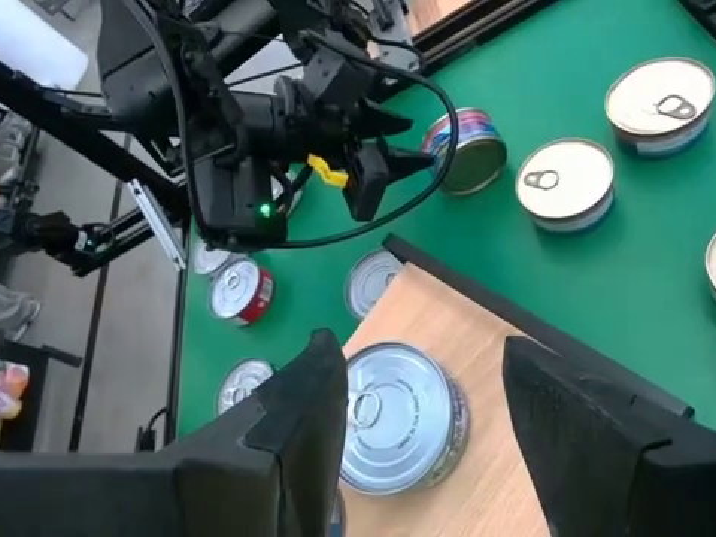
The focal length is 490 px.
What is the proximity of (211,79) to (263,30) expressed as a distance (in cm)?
62.4

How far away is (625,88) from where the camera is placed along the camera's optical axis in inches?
17.38

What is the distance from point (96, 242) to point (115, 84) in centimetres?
63.2

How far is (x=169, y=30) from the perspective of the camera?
1.093 ft

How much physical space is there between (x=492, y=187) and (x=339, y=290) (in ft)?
0.691

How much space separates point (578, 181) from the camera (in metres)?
0.425

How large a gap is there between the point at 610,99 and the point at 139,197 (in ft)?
2.130

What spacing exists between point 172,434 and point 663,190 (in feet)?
2.011

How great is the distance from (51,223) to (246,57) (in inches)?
17.85

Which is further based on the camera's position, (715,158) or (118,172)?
(118,172)

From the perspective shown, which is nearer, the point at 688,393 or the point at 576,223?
the point at 688,393

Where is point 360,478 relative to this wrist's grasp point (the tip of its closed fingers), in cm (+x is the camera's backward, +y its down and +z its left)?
(-16.0, 9.8, 1.4)

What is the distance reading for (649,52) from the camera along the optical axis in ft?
1.631

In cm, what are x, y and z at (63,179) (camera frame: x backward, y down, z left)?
(-345.6, -61.9, 205.0)

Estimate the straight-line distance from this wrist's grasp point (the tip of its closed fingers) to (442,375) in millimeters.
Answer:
168

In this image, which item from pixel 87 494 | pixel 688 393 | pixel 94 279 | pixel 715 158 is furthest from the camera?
pixel 94 279

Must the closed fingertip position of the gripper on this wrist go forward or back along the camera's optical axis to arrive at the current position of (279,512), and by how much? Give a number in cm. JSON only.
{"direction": "back", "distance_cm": 4.6}

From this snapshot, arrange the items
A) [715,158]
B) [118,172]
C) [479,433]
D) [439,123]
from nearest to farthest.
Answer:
[479,433] < [715,158] < [439,123] < [118,172]

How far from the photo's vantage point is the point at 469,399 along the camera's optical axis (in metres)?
0.288

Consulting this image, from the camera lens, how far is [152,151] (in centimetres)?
38.7

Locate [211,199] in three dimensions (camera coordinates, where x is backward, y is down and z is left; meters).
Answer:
(-0.358, -0.050, 0.106)

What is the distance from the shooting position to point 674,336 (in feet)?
1.207

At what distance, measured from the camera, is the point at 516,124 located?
0.548m

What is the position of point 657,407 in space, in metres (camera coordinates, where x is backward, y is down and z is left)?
(-0.069, 0.021, -0.044)

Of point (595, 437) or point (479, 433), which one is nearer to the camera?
point (595, 437)

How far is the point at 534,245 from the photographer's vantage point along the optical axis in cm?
46.7

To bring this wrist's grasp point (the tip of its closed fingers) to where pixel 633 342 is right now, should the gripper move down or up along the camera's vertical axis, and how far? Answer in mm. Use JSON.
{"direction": "down", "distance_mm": 41}
